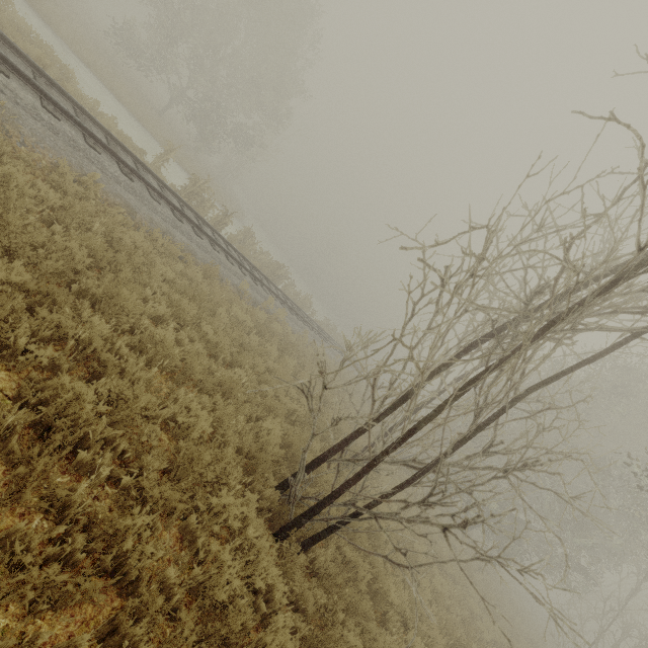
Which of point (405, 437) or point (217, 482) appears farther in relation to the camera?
point (217, 482)

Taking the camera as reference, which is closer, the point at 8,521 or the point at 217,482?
the point at 8,521

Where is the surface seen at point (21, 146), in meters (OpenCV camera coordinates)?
(-5.75, -3.38, 6.17)

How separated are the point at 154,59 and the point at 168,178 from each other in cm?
1420

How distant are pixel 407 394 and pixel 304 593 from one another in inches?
135

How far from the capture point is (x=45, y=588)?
8.18ft

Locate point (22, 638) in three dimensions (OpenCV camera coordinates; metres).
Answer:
(-2.21, 2.31, 2.38)

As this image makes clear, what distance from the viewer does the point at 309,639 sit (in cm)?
439

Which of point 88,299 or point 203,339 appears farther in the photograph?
point 203,339

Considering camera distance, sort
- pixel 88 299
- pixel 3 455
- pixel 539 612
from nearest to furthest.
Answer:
pixel 3 455, pixel 88 299, pixel 539 612

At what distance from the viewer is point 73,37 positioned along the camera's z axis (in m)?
18.3

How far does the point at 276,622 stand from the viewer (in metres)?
4.21

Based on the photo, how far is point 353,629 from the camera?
5426 millimetres

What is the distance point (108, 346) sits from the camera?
454cm

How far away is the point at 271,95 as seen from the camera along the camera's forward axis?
92.0 feet

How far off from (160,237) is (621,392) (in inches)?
861

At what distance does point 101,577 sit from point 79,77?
71.0 ft

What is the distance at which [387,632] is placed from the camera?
6.22m

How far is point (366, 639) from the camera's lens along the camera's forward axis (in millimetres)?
5230

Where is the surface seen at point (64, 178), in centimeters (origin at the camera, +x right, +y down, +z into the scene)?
(-519, -290, 647)

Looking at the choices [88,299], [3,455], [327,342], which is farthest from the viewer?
[327,342]
